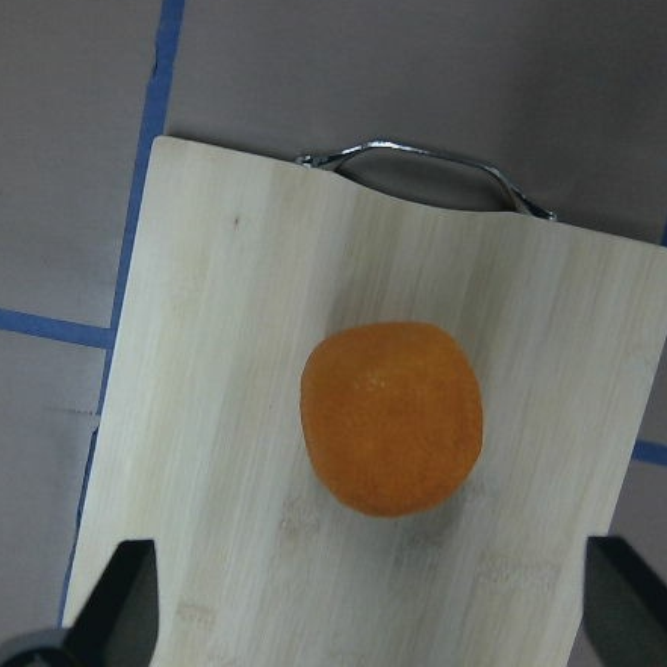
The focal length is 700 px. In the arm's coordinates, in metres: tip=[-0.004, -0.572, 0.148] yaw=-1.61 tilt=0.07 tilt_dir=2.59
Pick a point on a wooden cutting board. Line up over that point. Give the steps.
Wooden cutting board: at (263, 254)
Where the gripper would land: (354, 441)
Gap right in the image ≈ -0.035 m
Gap up in the image ≈ 0.057 m
Image right, in the arm's axes = (cos(yaw), sin(yaw)) = (cos(-1.61), sin(-1.61)) = (-0.039, -0.999)
Image up, in the arm's axes = (-sin(yaw), cos(yaw)) = (0.999, -0.039)
Move = gap right · image right + gap up · image up = -0.035 · (-0.039, -0.999) + 0.057 · (0.999, -0.039) = (0.058, 0.033) m
Goal = tip + move = (-0.004, -0.572) + (0.058, 0.033) = (0.054, -0.539) m
Distance to move = √(0.058² + 0.033²) = 0.067 m
Lined up already (within 0.02 m)? 0.067 ≥ 0.02, so no
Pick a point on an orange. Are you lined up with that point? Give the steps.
Orange: at (390, 410)
Where the gripper would land: (354, 441)
Gap right in the image ≈ 0.013 m
Gap up in the image ≈ 0.010 m
Image right, in the arm's axes = (cos(yaw), sin(yaw)) = (cos(-1.61), sin(-1.61)) = (-0.039, -0.999)
Image up, in the arm's axes = (-sin(yaw), cos(yaw)) = (0.999, -0.039)
Move = gap right · image right + gap up · image up = 0.013 · (-0.039, -0.999) + 0.010 · (0.999, -0.039) = (0.009, -0.013) m
Goal = tip + move = (-0.004, -0.572) + (0.009, -0.013) = (0.005, -0.585) m
Distance to move = √(0.009² + (-0.013)²) = 0.016 m
Lined up (within 0.02 m)? 0.016 < 0.02, so yes
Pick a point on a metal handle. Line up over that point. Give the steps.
Metal handle: at (330, 161)
Where the gripper would land: (354, 441)
Gap right in the image ≈ -0.008 m
Gap up in the image ≈ 0.095 m
Image right, in the arm's axes = (cos(yaw), sin(yaw)) = (cos(-1.61), sin(-1.61)) = (-0.039, -0.999)
Image up, in the arm's axes = (-sin(yaw), cos(yaw)) = (0.999, -0.039)
Move = gap right · image right + gap up · image up = -0.008 · (-0.039, -0.999) + 0.095 · (0.999, -0.039) = (0.095, 0.004) m
Goal = tip + move = (-0.004, -0.572) + (0.095, 0.004) = (0.091, -0.568) m
Distance to move = √(0.095² + 0.004²) = 0.095 m
Lined up already (within 0.02 m)? 0.095 ≥ 0.02, so no
